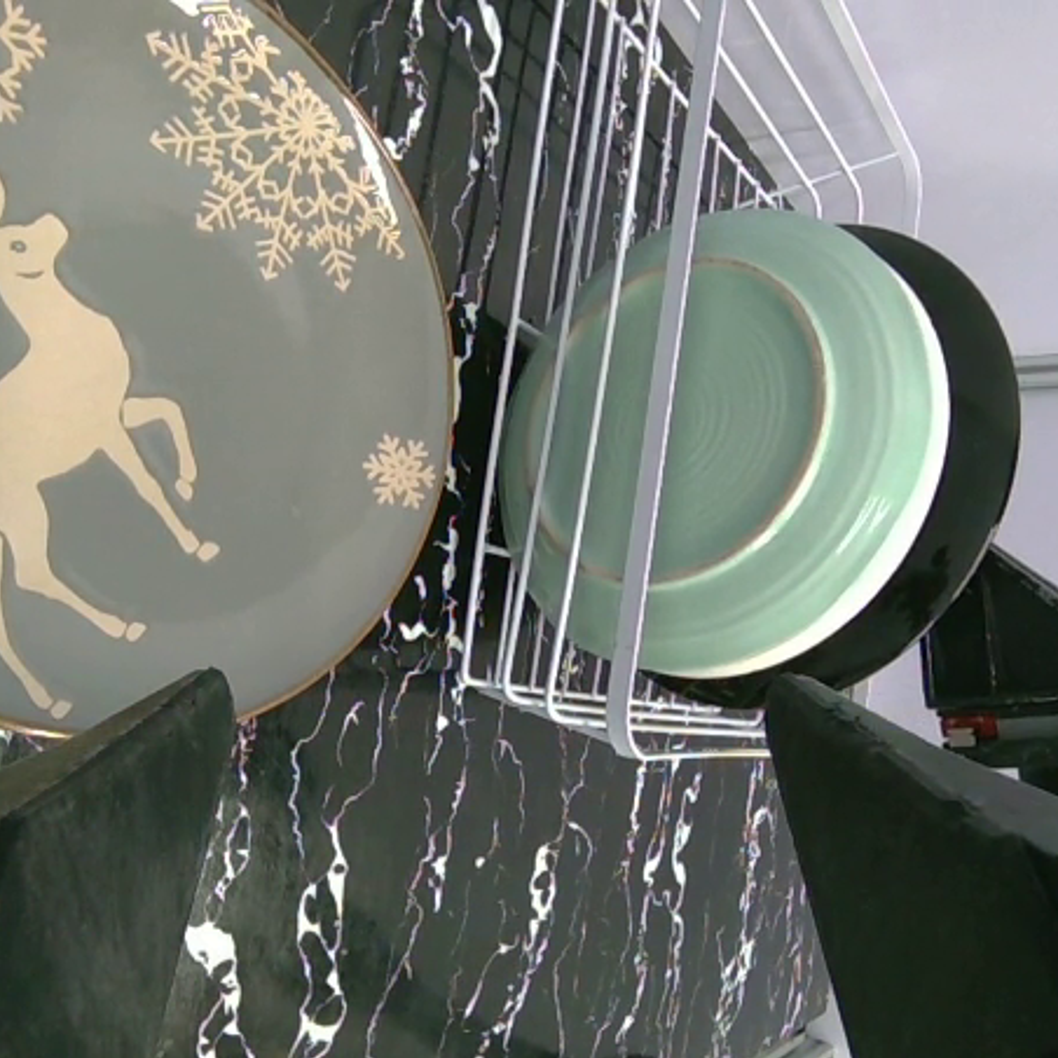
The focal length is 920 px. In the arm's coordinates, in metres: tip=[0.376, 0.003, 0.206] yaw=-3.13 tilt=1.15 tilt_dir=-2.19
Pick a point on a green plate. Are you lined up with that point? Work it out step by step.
Green plate: pixel (811, 399)
Spot straight below the gripper: (77, 628)
Gap right in the image ≈ 0.214 m
Gap up in the image ≈ 0.078 m
Image right, in the arm's axes = (cos(yaw), sin(yaw)) = (cos(-3.13), sin(-3.13)) = (-1.000, -0.012)
Image up, in the arm's axes = (-sin(yaw), cos(yaw)) = (0.012, -1.000)
Move = gap right × image right + gap up × image up = 0.214 × (-1.000, -0.012) + 0.078 × (0.012, -1.000) = (-0.213, -0.081) m
New position = tip + move = (0.376, 0.003) + (-0.213, -0.081) = (0.163, -0.078) m
Distance to move = √((-0.213)² + (-0.081)²) = 0.228 m
Lined up (within 0.02 m)? 0.228 ≥ 0.02, so no
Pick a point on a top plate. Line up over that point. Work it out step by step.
Top plate: pixel (99, 438)
Spot straight below the gripper: (77, 628)
Gap right in the image ≈ 0.010 m
Gap up in the image ≈ 0.050 m
Image right, in the arm's axes = (cos(yaw), sin(yaw)) = (cos(-3.13), sin(-3.13)) = (-1.000, -0.012)
Image up, in the arm's axes = (-sin(yaw), cos(yaw)) = (0.012, -1.000)
Move = gap right × image right + gap up × image up = 0.010 × (-1.000, -0.012) + 0.050 × (0.012, -1.000) = (-0.009, -0.050) m
New position = tip + move = (0.376, 0.003) + (-0.009, -0.050) = (0.367, -0.047) m
Distance to move = √((-0.009)² + (-0.050)²) = 0.051 m
Already lined up (within 0.02 m)? 0.051 ≥ 0.02, so no
